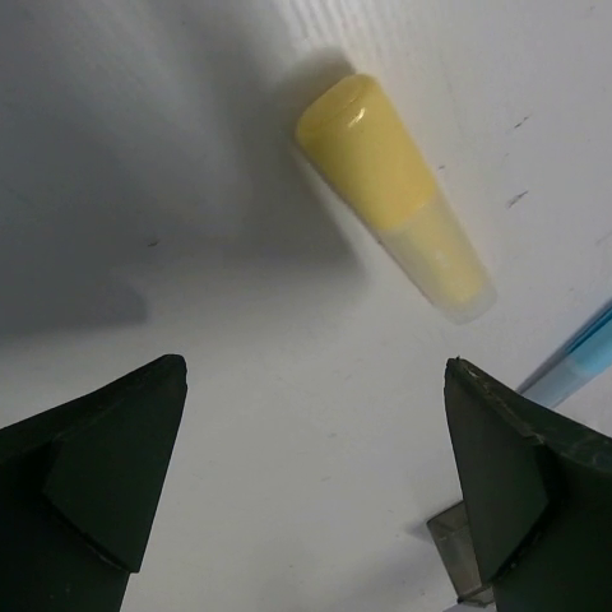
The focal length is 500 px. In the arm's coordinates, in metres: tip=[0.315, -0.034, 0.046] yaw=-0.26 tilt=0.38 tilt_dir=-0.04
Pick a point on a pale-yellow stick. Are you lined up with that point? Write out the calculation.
Pale-yellow stick: pixel (392, 191)
Going straight down, the gripper lands at: (278, 290)
Offset right in the image ~ 0.030 m
Offset up in the image ~ 0.042 m
Image right, in the arm's axes = (cos(yaw), sin(yaw)) = (cos(-0.26), sin(-0.26)) = (0.966, -0.257)
Image up, in the arm's axes = (-sin(yaw), cos(yaw)) = (0.257, 0.966)
Move = offset right * image right + offset up * image up = 0.030 * (0.966, -0.257) + 0.042 * (0.257, 0.966) = (0.040, 0.033) m
New position = tip + move = (0.315, -0.034) + (0.040, 0.033) = (0.355, -0.001) m
Length of the move = sqrt(0.040**2 + 0.033**2) = 0.052 m
Lined up (within 0.02 m)? 0.052 >= 0.02, so no
